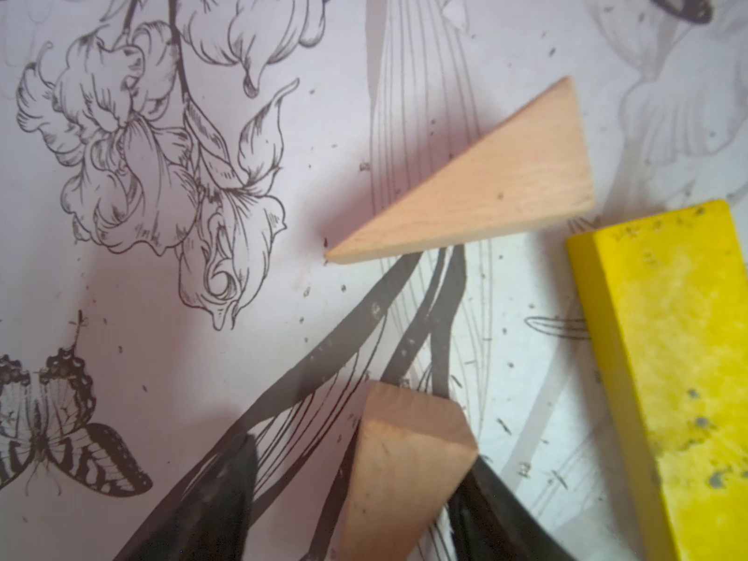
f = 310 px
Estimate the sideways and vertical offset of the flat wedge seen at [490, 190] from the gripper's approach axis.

3.0 centimeters right and 7.3 centimeters up

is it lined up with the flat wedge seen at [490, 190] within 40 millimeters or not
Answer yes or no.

No

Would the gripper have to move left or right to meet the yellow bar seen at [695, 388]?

Right

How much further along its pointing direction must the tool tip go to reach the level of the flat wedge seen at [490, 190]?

0.7 centimeters

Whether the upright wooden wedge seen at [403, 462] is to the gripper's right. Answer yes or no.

Yes

